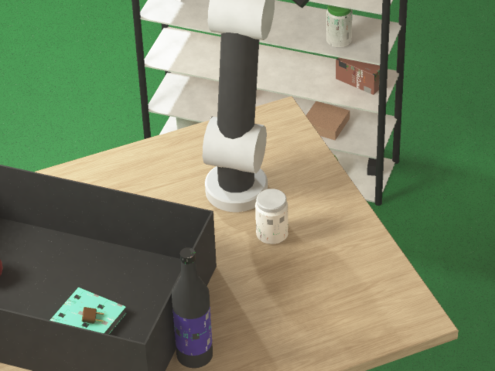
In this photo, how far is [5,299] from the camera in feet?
11.653

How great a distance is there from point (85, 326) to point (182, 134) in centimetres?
66.6

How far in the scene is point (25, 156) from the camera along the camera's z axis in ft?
16.599

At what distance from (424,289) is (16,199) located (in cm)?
93.1

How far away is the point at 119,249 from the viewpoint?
3656 mm

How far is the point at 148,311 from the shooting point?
3.514m

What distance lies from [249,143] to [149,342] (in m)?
0.590

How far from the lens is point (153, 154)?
12.772ft

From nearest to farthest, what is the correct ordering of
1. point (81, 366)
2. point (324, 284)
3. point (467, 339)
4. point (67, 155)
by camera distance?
1. point (81, 366)
2. point (324, 284)
3. point (467, 339)
4. point (67, 155)

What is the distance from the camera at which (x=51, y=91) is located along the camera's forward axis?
208.21 inches

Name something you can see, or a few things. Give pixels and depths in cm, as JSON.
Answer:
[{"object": "jar", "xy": [271, 216], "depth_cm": 359.5}]

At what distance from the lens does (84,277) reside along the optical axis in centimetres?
359.5

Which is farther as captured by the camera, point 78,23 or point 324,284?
point 78,23

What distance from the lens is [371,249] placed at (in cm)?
364.1

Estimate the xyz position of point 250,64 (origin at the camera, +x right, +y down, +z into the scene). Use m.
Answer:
(0.008, -0.263, 3.562)

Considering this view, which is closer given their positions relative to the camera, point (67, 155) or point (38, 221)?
point (38, 221)

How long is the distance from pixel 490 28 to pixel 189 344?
2.470 meters

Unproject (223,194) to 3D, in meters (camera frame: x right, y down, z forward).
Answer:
(-0.054, 0.020, 3.733)
